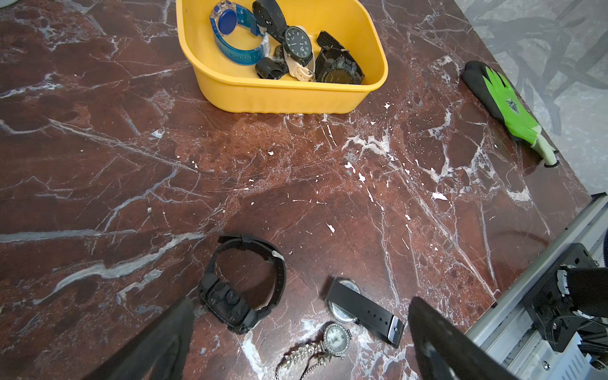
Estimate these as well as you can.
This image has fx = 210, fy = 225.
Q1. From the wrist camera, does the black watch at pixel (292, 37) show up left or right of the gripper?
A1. Left

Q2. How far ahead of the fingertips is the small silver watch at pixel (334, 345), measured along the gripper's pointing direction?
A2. Approximately 6.0 cm

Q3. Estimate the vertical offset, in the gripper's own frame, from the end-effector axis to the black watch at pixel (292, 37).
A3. 12.7 cm up

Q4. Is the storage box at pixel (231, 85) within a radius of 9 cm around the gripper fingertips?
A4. No

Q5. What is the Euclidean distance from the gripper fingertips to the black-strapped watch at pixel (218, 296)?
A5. Approximately 9.2 cm

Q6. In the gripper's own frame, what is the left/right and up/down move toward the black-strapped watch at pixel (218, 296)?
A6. 6.3 cm to the left, then 5.0 cm down

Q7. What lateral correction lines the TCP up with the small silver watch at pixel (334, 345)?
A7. 3.1 cm to the right

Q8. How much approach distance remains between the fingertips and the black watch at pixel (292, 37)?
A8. Approximately 26.4 cm

